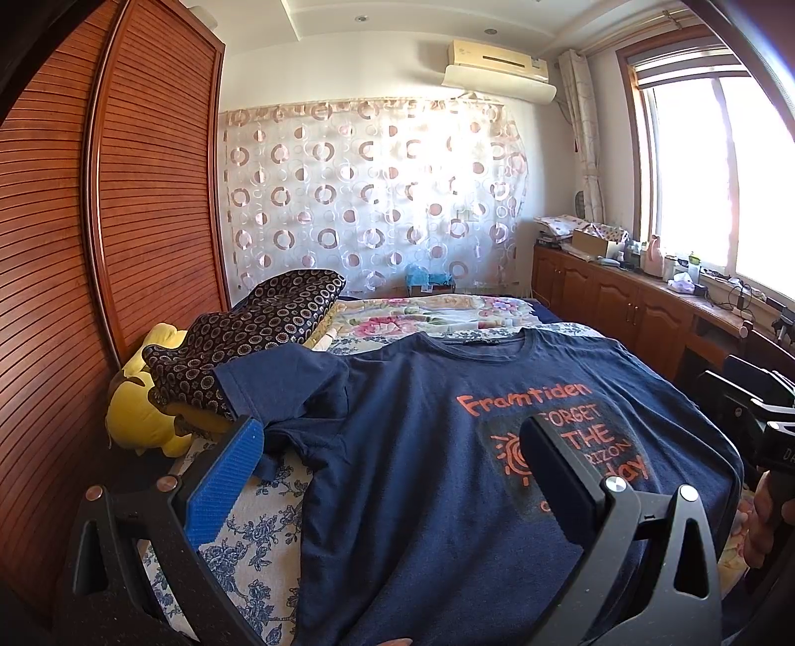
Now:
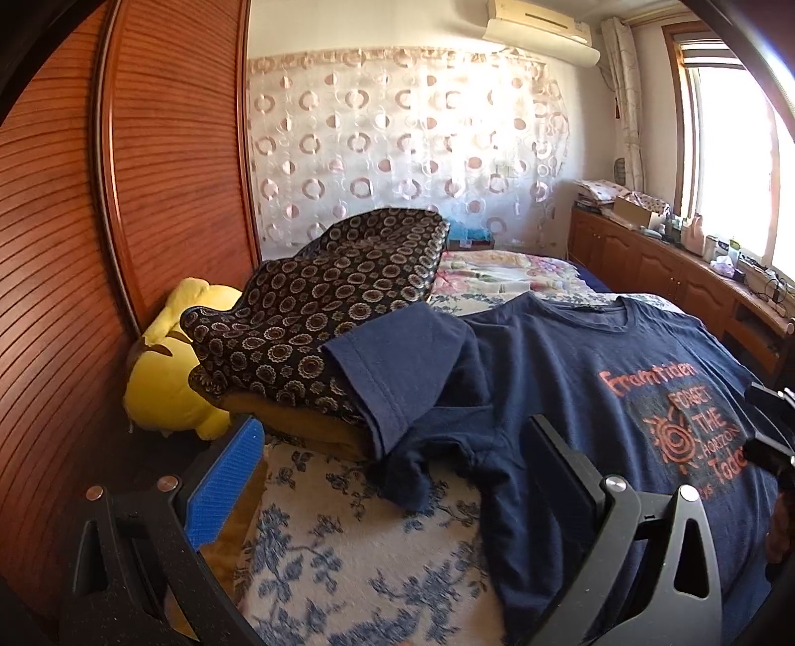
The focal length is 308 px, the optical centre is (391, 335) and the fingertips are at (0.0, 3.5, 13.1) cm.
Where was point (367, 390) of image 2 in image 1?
[234, 397]
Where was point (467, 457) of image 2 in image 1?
[299, 448]
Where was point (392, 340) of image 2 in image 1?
[259, 368]
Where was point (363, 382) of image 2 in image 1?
[233, 392]
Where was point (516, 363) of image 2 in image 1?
[377, 389]
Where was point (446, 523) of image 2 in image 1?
[283, 492]
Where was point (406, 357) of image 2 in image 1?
[269, 380]
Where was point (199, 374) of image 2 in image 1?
[154, 391]
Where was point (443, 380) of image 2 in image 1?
[304, 399]
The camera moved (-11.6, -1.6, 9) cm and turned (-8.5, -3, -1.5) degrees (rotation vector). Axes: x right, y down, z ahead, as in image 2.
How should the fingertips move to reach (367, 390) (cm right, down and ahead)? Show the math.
In image 1: (234, 397)
Lens distortion: too large to triangulate
Estimated depth ≈ 17.3 cm
Right of the camera = (x − centre x) × depth / focal length = (367 − 391) × 17.3 / 308 = -1.3 cm
Down from the camera = (y − centre y) × depth / focal length = (390 − 335) × 17.3 / 308 = 3.1 cm
From the fingertips = (right, down, depth) − fingertips = (-1.3, 3.1, 17.3) − (0.0, 3.5, 13.1) = (-1.3, -0.4, 4.2) cm
Between the fingers? no
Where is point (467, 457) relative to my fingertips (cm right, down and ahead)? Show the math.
In image 1: (299, 448)
Lens distortion: too large to triangulate
Estimated depth ≈ 17.5 cm
Right of the camera ≈ 4.7 cm
Down from the camera ≈ 7.5 cm
From the fingertips = (right, down, depth) − fingertips = (4.7, 7.5, 17.5) − (0.0, 3.5, 13.1) = (4.7, 4.0, 4.4) cm
Between the fingers? no
